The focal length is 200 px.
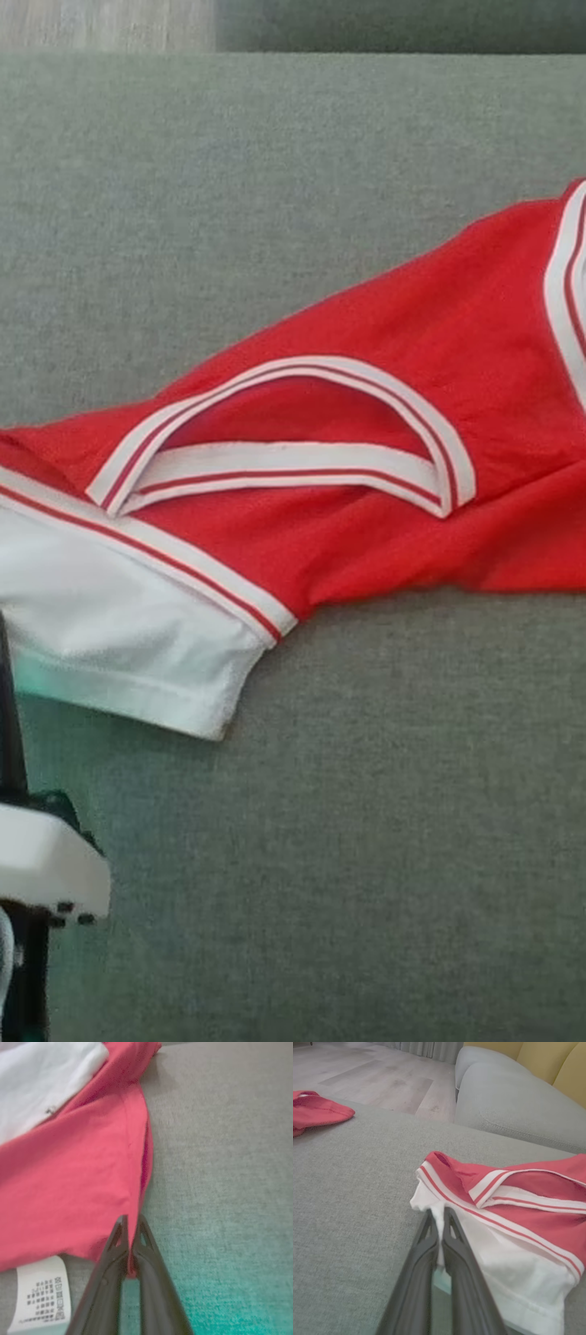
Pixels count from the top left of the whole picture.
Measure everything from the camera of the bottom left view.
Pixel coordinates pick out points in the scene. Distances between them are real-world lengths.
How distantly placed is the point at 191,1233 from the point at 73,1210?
0.209 feet

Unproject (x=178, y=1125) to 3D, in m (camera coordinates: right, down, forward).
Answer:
(0.022, -0.044, 0.146)

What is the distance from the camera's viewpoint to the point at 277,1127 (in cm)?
14.1

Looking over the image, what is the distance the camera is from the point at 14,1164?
124 millimetres

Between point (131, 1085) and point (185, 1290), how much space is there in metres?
0.156

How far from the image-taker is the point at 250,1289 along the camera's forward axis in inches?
3.40

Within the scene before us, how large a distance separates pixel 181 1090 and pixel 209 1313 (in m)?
0.162

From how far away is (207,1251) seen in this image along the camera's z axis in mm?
96

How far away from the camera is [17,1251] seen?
9.6 centimetres

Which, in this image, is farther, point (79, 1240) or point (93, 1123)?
point (93, 1123)

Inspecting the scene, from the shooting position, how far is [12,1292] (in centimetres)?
8.8

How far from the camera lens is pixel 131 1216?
9.6cm

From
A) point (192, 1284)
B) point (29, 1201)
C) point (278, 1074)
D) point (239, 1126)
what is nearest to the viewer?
point (192, 1284)

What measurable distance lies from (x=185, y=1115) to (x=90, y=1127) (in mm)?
70

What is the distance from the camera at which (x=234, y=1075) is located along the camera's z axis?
18.4cm

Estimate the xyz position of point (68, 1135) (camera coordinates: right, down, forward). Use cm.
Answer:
(-5.4, -3.7, 13.8)

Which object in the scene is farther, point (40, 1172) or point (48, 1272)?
point (40, 1172)
